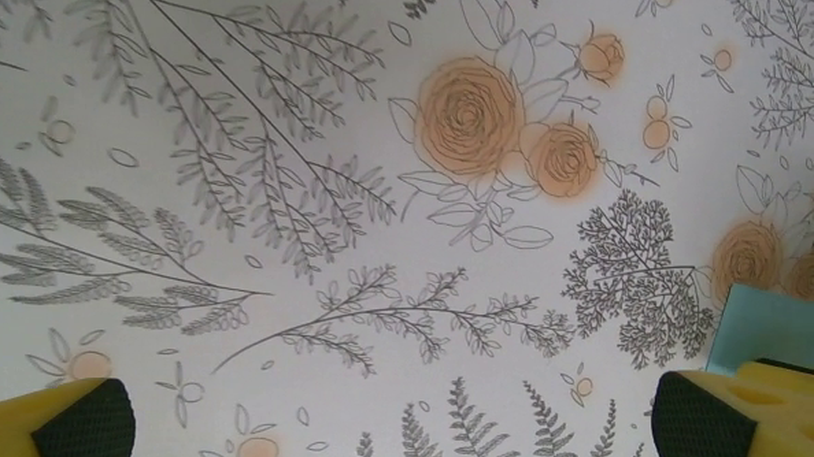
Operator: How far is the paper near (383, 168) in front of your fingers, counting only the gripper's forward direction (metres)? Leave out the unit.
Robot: 0.090
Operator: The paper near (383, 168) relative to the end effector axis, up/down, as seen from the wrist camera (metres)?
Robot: up 0.007
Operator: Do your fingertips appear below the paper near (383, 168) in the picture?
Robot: yes
